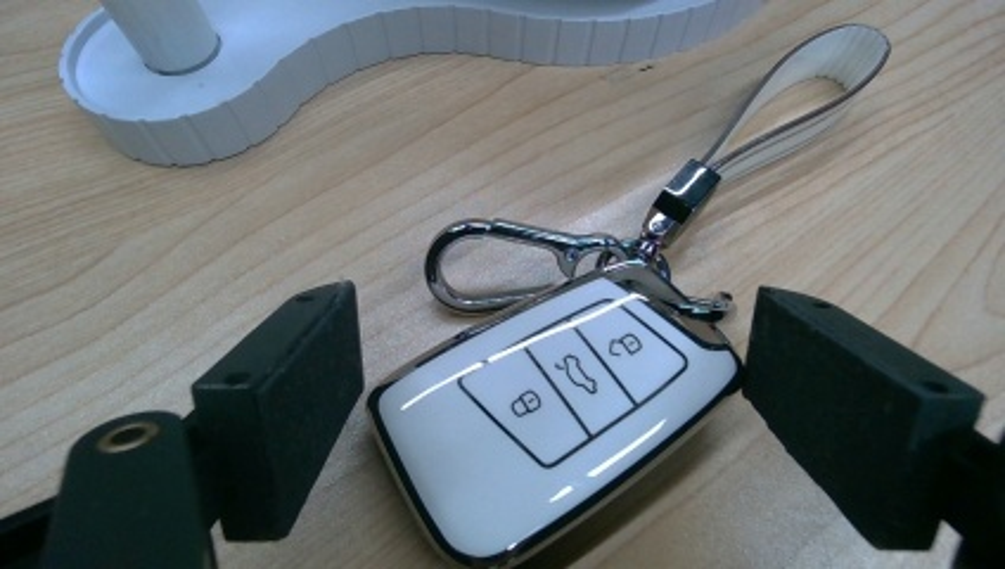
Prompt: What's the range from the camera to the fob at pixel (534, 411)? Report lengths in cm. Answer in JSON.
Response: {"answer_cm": 9.2}

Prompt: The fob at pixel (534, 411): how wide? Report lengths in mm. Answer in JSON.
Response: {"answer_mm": 37}

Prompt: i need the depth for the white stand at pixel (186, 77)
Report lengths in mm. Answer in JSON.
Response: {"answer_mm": 133}

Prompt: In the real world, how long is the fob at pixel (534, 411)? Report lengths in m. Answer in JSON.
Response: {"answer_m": 0.061}

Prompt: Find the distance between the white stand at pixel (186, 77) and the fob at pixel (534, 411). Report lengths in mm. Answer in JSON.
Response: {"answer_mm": 124}

